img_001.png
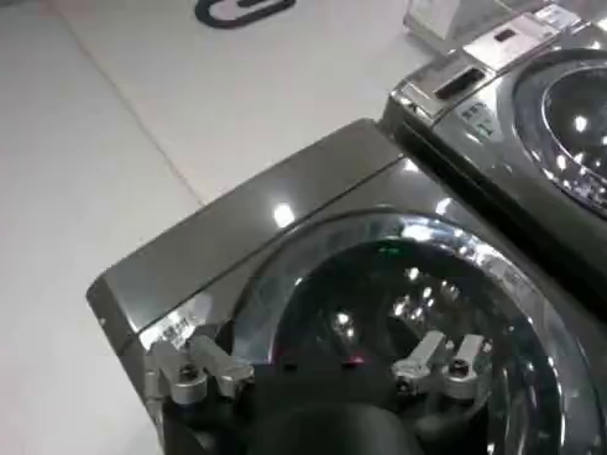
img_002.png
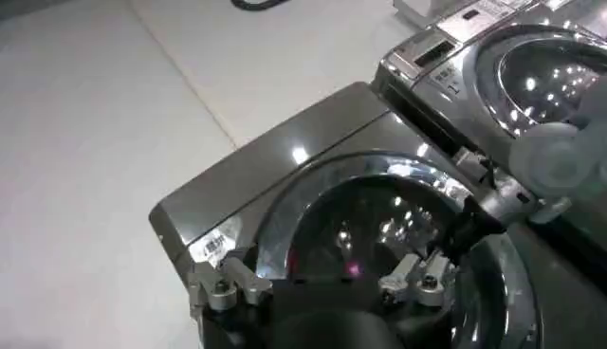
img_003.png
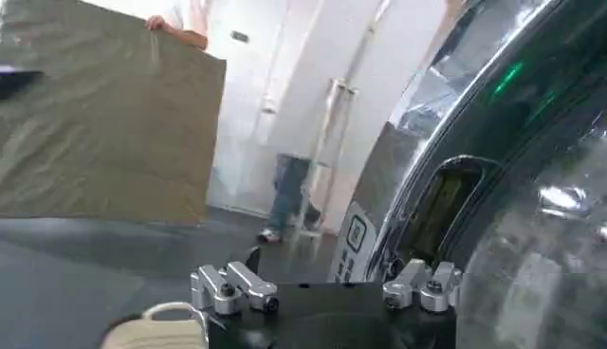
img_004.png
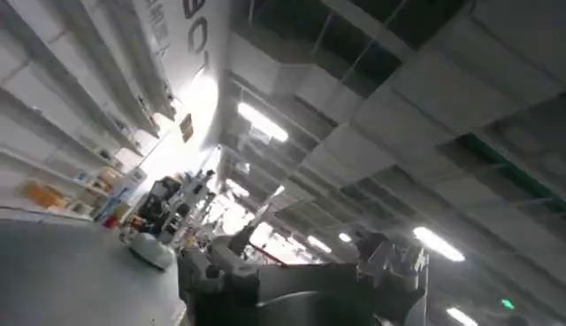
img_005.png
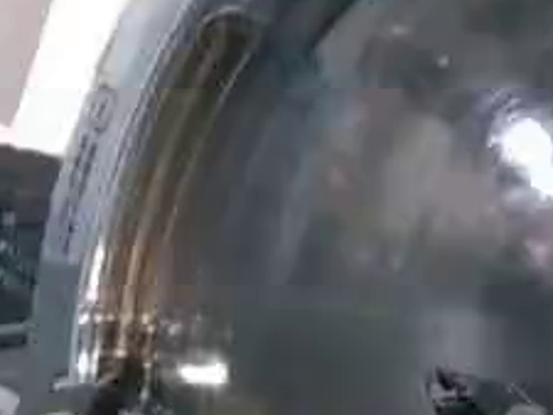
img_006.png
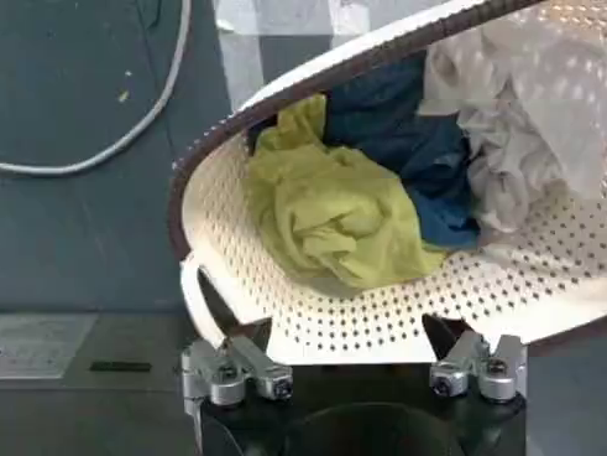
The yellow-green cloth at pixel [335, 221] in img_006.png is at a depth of 0.44 meters.
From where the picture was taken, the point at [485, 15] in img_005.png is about 0.35 meters away.
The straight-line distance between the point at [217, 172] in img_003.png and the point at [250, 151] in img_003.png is 0.37 meters.
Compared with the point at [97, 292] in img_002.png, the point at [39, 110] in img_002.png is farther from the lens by 0.49 meters.
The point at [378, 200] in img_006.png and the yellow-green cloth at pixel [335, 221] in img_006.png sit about 0.05 meters from each other.
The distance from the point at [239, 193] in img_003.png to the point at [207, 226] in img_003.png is 0.79 meters.
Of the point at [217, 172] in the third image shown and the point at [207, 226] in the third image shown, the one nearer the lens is the point at [207, 226] in the third image shown.
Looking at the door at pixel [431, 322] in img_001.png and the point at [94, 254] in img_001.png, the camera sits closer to the door at pixel [431, 322] in img_001.png.
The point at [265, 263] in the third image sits 1.91 meters from the camera.
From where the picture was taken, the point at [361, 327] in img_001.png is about 0.70 meters away.
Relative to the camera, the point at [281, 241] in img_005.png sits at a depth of 0.40 meters.
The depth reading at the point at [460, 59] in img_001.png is 1.02 meters.
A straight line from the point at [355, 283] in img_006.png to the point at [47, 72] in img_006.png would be 0.48 meters long.
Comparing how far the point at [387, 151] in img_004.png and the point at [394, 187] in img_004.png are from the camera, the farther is the point at [394, 187] in img_004.png.
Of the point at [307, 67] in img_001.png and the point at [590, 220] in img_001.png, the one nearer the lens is the point at [590, 220] in img_001.png.
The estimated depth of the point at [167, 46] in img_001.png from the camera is 2.35 meters.
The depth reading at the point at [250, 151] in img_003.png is 3.09 meters.
